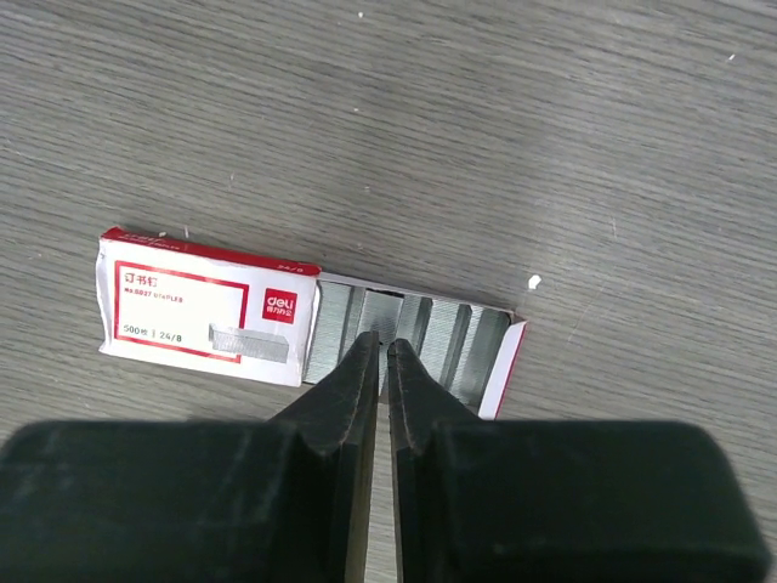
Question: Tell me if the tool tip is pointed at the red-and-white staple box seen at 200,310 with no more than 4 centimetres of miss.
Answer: no

